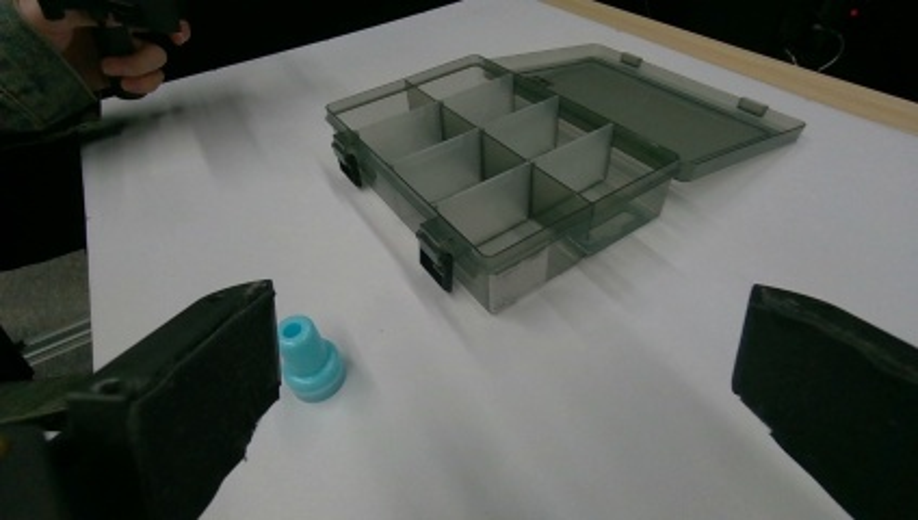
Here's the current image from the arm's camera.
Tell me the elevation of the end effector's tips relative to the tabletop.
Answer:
0.104 m
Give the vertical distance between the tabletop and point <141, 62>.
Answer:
0.060 m
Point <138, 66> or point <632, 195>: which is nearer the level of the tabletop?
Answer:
point <632, 195>
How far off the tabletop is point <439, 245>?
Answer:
0.031 m
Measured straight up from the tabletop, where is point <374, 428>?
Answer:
0.000 m
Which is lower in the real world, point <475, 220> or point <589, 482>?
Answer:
point <589, 482>
